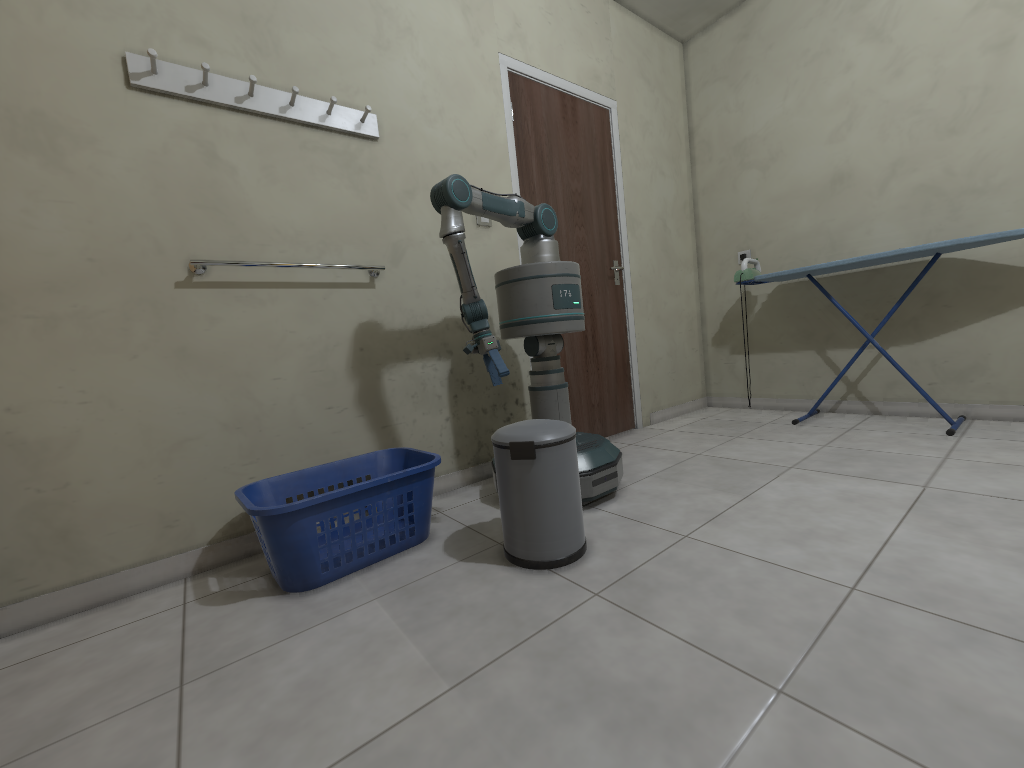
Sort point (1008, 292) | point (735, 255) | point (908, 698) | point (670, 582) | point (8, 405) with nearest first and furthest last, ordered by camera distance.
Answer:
point (908, 698) < point (670, 582) < point (8, 405) < point (1008, 292) < point (735, 255)

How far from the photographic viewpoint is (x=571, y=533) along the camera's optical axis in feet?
3.830

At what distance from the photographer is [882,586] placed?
0.933 metres

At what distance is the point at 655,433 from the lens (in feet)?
8.441

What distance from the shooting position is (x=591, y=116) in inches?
97.80

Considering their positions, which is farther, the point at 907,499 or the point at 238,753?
the point at 907,499

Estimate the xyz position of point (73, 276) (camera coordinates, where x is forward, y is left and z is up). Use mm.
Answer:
(1182, 1230, 302)

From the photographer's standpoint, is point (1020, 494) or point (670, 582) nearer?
point (670, 582)

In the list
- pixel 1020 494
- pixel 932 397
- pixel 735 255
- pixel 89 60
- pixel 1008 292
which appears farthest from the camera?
pixel 735 255

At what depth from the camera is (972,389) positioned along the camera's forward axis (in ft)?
7.008

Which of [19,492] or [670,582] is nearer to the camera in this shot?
[670,582]

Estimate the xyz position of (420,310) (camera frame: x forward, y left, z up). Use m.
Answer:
(1.816, 0.394, 0.317)

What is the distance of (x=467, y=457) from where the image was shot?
1.960 meters

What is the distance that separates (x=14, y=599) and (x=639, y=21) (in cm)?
397.0

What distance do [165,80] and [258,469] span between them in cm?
124.6

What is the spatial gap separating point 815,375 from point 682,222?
1.363 m

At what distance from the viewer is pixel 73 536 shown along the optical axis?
1.184m

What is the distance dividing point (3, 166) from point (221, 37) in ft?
2.426

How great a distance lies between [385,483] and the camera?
127.4 centimetres

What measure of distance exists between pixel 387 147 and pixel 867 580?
2.082 metres

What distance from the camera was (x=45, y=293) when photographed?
1150mm

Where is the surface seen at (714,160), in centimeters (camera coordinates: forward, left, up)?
(297.1, -142.8, 157.6)

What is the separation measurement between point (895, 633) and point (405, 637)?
974 mm
